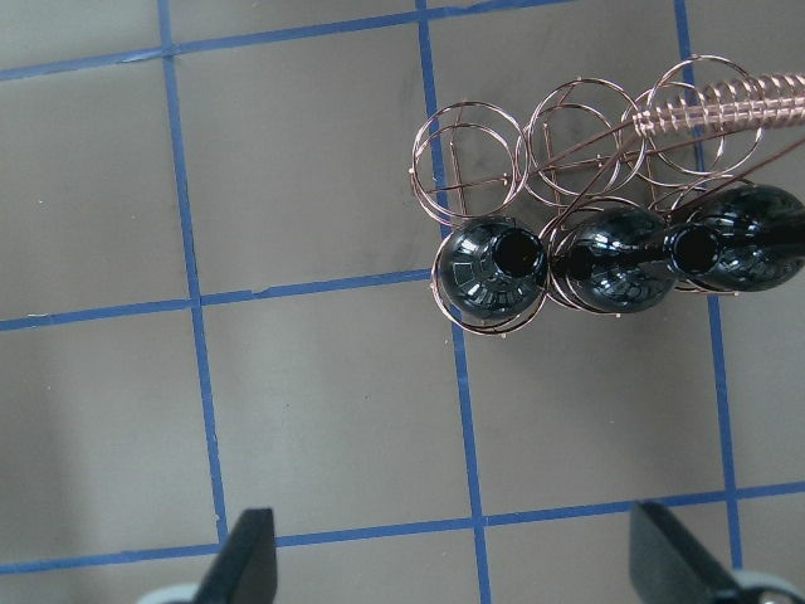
Question: How far do the arm's fingertips sit from the bottle near (x=493, y=263) (centimetres)? No need to be exact. Digits only.
Answer: 16

